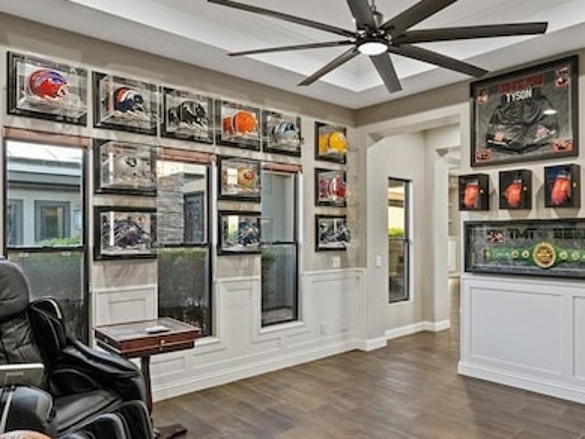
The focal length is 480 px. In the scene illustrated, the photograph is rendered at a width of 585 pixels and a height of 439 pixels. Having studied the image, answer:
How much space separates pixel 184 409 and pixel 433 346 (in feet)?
10.8

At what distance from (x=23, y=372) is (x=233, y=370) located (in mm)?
3089

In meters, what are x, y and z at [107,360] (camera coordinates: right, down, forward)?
(-1.08, 0.83, 2.92)

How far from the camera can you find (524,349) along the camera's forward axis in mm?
4243

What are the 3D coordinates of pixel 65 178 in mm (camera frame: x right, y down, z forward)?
(-1755, -312, 4004)

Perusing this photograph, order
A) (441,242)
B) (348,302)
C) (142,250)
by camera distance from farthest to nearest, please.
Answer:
1. (441,242)
2. (348,302)
3. (142,250)

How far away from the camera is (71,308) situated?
396cm

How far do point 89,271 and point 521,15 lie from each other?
4.08 meters

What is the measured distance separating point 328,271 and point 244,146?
5.79 ft

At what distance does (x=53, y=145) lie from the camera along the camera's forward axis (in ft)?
12.9

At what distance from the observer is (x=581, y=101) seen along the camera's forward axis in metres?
3.99

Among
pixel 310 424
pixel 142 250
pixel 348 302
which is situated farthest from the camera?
pixel 348 302

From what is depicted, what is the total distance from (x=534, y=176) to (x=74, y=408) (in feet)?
13.2

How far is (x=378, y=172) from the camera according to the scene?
6.02m

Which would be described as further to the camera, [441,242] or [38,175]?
[441,242]

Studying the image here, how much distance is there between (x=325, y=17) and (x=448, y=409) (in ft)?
11.3

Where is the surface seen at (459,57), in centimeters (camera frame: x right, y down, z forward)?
(154, -148, 439)

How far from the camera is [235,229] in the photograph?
4875mm

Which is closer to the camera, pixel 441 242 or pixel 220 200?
pixel 220 200

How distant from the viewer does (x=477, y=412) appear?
144 inches

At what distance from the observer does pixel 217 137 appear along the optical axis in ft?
15.7

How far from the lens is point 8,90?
374 centimetres

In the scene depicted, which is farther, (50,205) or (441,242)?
(441,242)
